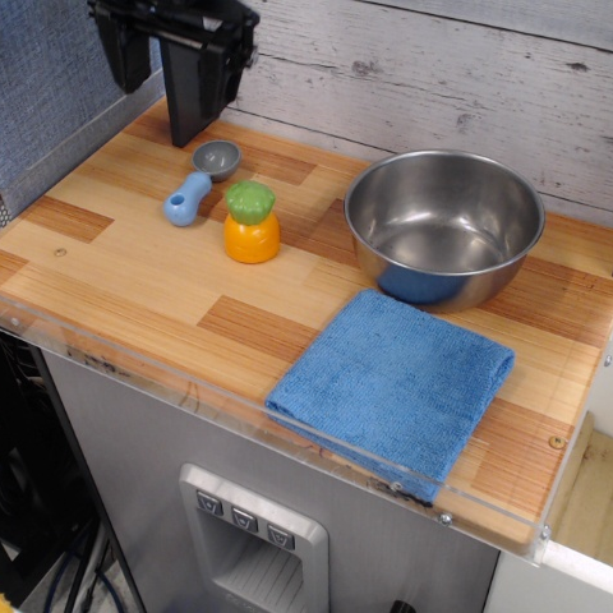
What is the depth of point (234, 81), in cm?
45.3
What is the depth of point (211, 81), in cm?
42.9
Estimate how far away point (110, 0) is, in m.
0.43
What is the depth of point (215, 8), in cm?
41.0
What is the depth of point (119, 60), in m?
0.45
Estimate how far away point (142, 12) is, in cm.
43.5
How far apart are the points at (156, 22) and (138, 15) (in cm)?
1.2
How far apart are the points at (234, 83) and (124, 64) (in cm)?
6.4
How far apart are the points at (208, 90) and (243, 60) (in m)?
0.03
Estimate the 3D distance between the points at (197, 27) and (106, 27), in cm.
5.1
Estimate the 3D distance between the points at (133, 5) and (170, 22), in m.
0.03
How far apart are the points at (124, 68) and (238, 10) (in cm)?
8.4
